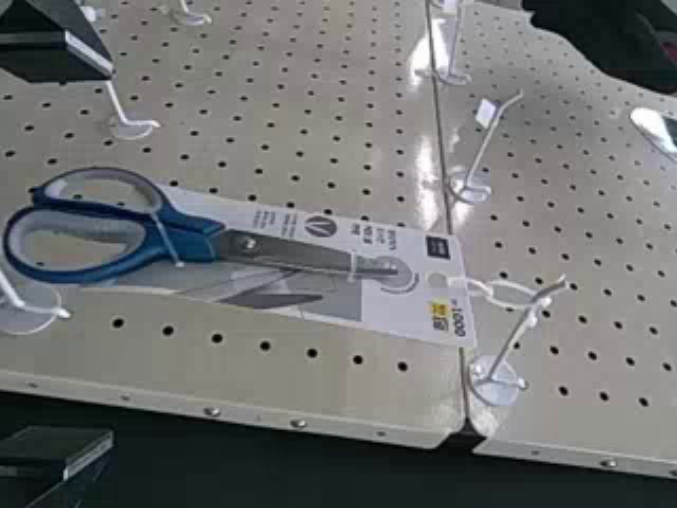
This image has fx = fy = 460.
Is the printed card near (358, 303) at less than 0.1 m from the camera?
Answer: No
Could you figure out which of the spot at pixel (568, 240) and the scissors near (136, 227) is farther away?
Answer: The spot at pixel (568, 240)
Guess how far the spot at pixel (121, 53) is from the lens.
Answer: Approximately 41.6 cm
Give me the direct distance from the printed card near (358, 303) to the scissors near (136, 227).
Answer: Approximately 10.4 cm
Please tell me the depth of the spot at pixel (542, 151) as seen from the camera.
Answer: Approximately 45.4 cm
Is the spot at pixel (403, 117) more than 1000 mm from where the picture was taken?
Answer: No
